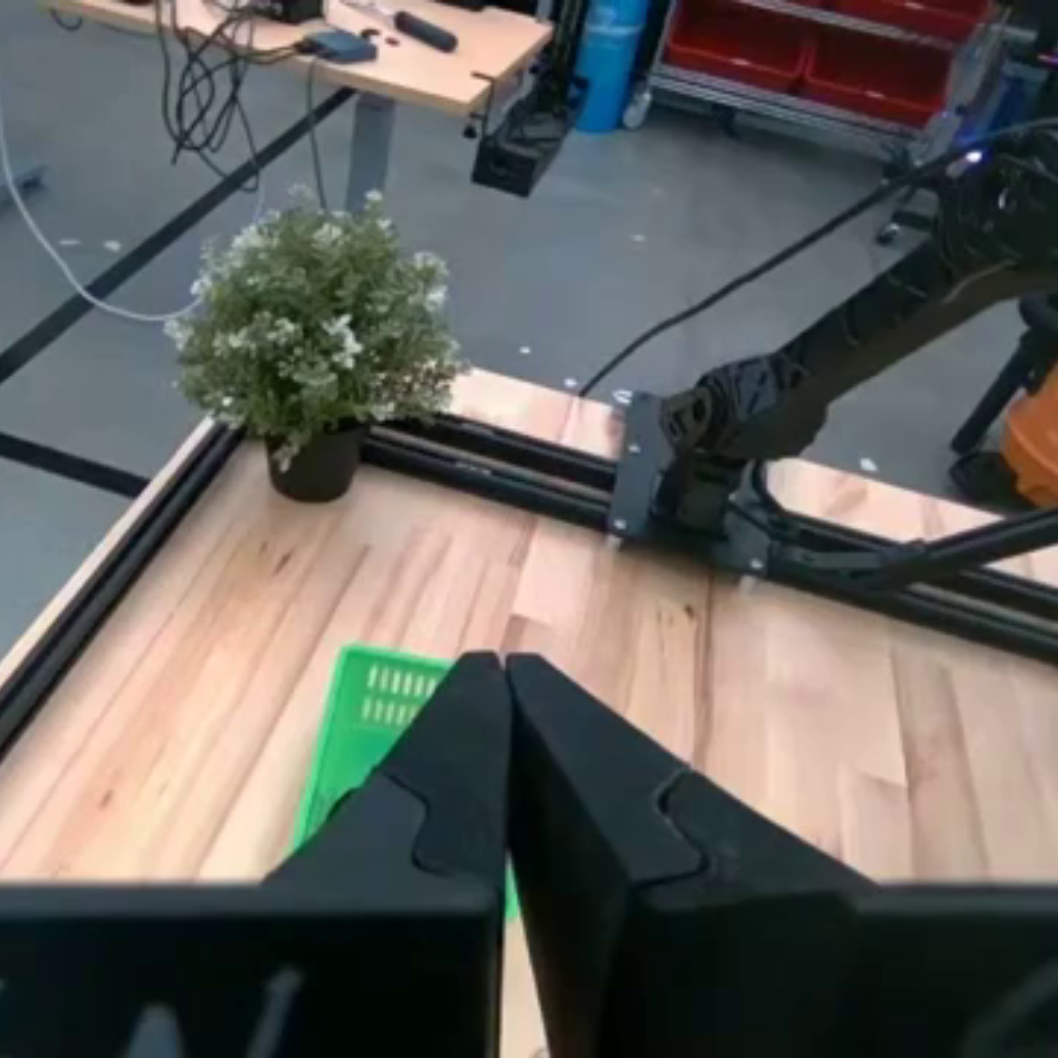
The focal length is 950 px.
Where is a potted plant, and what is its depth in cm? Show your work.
Position in the image: (315, 351)
Opposite edges: (230, 241), (400, 419)
Size in the image = sqrt((400 - 230)**2 + (419 - 241)**2) = 246 px
Real size ~ 16.0 cm
Distance from the camera = focal length * real size / size in the image = 950 * 16.0 / 246 = 61.8 cm
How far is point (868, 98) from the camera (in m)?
4.248
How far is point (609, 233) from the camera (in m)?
3.405
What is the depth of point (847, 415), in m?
2.744
